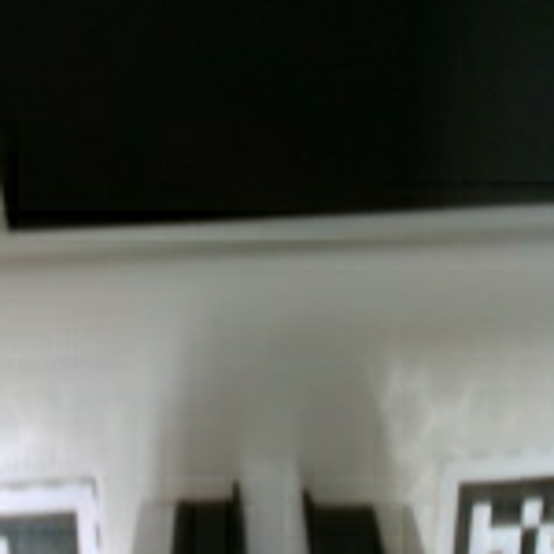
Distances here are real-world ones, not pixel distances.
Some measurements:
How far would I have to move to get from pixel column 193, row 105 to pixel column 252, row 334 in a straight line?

About 6.0 centimetres, straight-line.

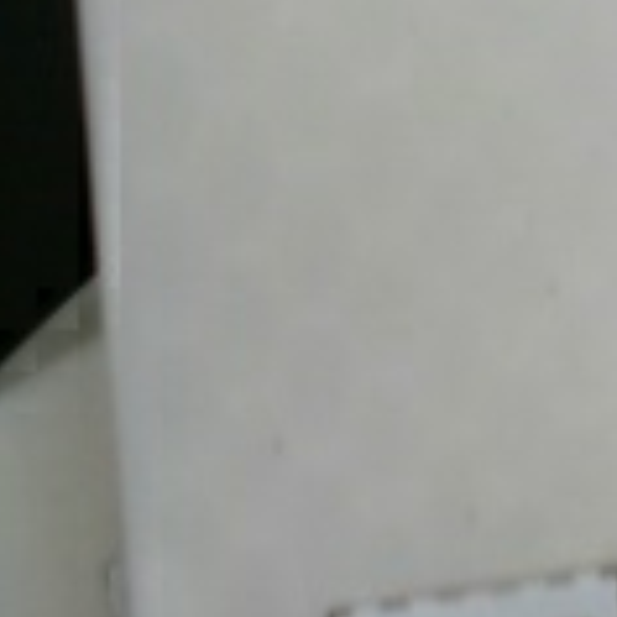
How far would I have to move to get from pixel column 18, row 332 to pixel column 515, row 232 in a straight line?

About 21.5 centimetres, straight-line.

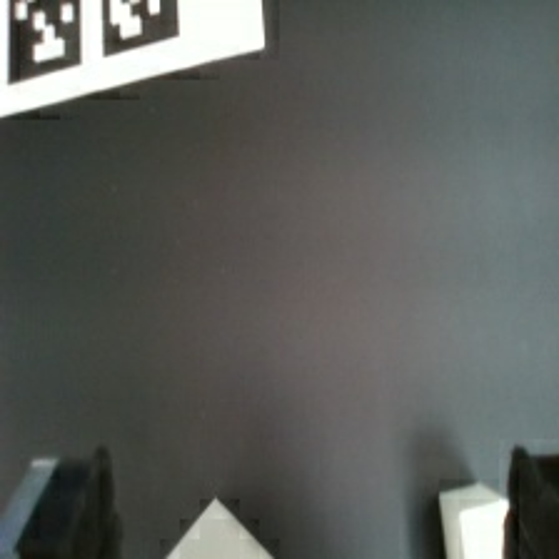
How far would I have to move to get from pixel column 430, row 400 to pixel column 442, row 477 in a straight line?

About 2.2 centimetres, straight-line.

